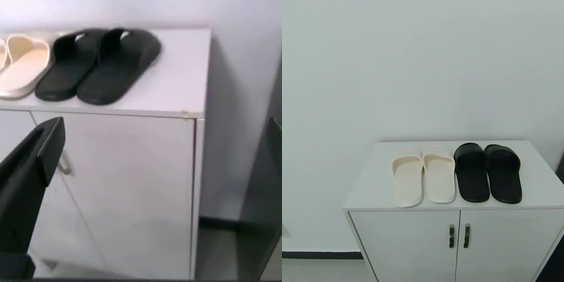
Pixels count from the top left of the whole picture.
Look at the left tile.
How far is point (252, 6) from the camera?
0.58m

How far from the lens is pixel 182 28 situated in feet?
2.08

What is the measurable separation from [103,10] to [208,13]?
246 millimetres

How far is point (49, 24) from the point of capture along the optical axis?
68.2 centimetres

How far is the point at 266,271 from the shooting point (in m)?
0.72

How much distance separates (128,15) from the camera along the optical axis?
2.093ft

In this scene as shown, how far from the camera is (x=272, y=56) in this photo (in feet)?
2.11

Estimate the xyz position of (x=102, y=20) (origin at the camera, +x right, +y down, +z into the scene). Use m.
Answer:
(-0.095, -0.294, 0.655)

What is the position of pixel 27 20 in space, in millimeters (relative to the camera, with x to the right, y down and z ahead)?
(-285, -305, 682)

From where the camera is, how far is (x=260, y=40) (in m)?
0.62

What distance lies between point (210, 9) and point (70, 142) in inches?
16.78

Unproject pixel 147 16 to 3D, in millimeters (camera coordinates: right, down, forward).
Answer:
(15, -295, 632)

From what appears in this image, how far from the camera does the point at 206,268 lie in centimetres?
103.7

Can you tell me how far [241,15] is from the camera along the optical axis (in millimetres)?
596
